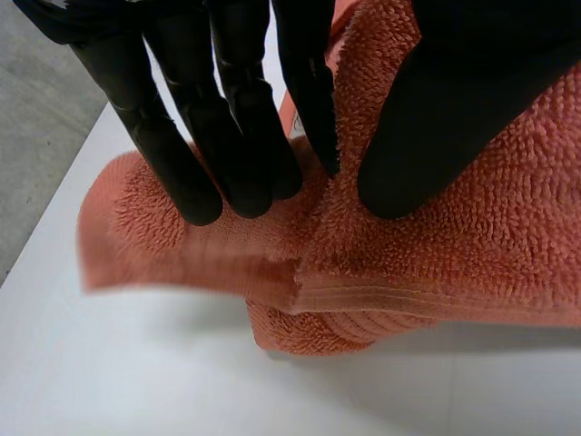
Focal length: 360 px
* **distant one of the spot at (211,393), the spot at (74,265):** the spot at (74,265)
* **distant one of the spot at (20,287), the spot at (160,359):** the spot at (20,287)
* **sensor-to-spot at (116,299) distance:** 33.4 centimeters
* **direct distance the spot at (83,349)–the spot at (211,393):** 14.8 centimeters
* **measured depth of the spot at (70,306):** 36.3 centimeters
